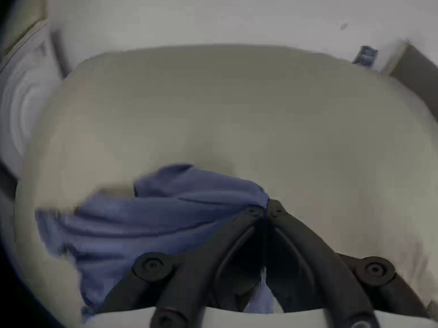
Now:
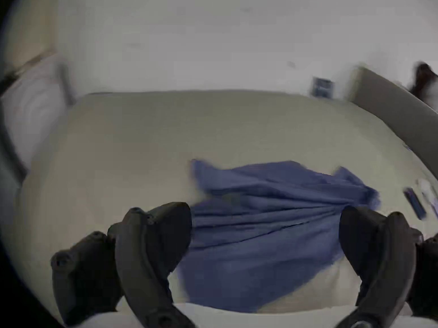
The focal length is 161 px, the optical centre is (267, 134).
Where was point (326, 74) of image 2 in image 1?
[373, 43]
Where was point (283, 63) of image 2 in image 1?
[333, 23]
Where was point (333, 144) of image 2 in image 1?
[396, 125]
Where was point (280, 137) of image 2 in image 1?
[351, 113]
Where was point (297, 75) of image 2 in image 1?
[345, 39]
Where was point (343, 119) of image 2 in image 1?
[394, 96]
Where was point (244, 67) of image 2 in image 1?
[290, 21]
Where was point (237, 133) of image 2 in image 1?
[306, 104]
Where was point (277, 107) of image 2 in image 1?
[333, 73]
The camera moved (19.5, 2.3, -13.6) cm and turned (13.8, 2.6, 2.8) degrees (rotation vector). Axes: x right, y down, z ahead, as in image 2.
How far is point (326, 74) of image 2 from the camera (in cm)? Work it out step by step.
Same point in image 1: (373, 43)
Lens distortion: too large to triangulate
Estimated depth ≈ 111.7 cm
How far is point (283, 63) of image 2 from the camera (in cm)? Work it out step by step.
Same point in image 1: (333, 23)
Lens distortion: too large to triangulate
Estimated depth ≈ 96.9 cm
